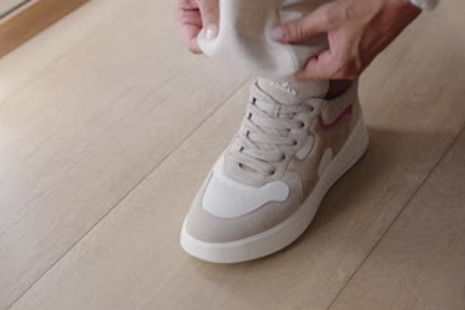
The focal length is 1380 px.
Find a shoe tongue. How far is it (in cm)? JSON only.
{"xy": [293, 89], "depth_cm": 144.1}
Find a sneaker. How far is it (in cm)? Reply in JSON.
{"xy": [275, 170], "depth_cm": 145.8}
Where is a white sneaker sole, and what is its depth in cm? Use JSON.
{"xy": [291, 222], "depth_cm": 145.0}
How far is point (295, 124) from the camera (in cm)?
145.9
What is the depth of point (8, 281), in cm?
142.9
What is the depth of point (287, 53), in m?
1.37
